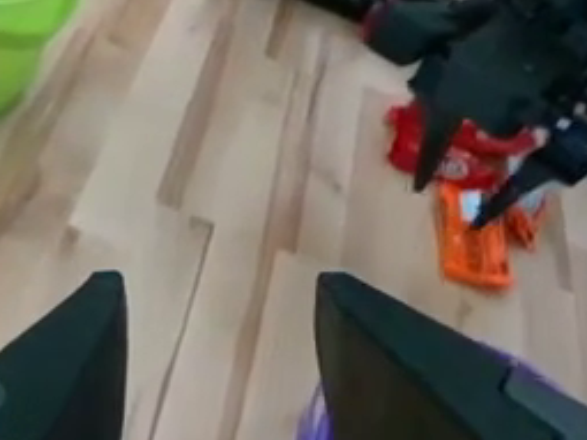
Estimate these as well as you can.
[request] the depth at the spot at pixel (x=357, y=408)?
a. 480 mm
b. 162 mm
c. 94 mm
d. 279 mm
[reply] c.
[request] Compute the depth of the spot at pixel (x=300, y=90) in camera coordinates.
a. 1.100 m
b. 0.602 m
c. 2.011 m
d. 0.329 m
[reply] b.
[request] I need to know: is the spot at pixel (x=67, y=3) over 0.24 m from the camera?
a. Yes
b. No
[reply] a.
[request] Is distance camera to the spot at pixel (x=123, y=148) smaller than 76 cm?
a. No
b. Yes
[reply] b.
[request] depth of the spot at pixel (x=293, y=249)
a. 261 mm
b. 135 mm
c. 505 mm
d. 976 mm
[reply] c.
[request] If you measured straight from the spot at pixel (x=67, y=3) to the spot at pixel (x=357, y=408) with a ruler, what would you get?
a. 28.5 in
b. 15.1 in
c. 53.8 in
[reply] b.
